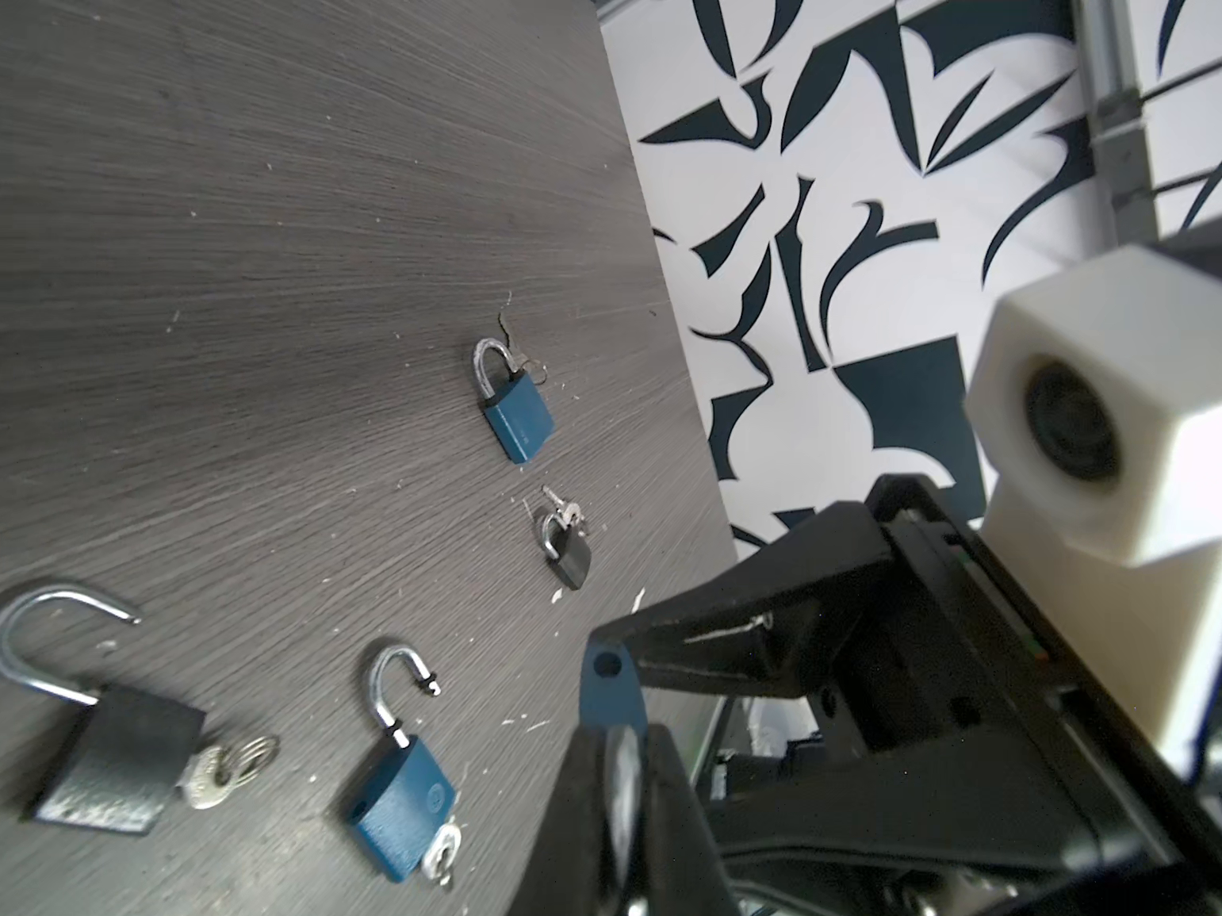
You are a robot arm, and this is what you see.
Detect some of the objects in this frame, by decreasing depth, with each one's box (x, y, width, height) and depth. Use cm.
1. black padlock: [540, 486, 51, 105], 35.7 cm
2. silver key: [420, 822, 42, 69], 23.3 cm
3. silver key: [179, 736, 100, 74], 17.0 cm

